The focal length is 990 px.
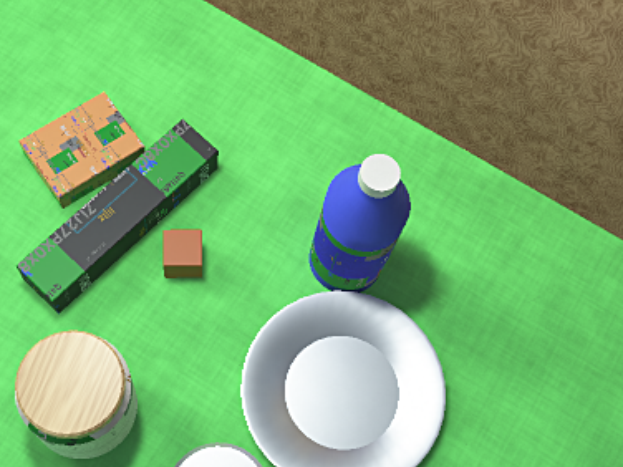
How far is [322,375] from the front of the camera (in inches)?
34.22

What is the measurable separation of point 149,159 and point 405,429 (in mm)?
327

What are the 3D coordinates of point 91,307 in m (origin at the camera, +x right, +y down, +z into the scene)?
(-0.195, 0.065, 0.874)

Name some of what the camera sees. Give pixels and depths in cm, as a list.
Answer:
- box [118, 216]: 86.6 cm
- cube [183, 254]: 86.5 cm
- jar [77, 394]: 74.8 cm

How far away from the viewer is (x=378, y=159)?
739 mm

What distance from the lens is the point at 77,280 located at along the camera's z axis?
2.772 feet

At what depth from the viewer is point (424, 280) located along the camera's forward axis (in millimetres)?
915

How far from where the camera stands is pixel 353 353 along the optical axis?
87.9 centimetres

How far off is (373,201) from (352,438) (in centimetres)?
22.5

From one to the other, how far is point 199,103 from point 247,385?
0.282 metres

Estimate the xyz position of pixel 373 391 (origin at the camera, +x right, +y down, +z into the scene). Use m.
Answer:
(0.054, 0.139, 0.869)

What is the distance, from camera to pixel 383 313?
0.885 m

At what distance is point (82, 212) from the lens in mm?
864

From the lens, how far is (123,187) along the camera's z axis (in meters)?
0.876
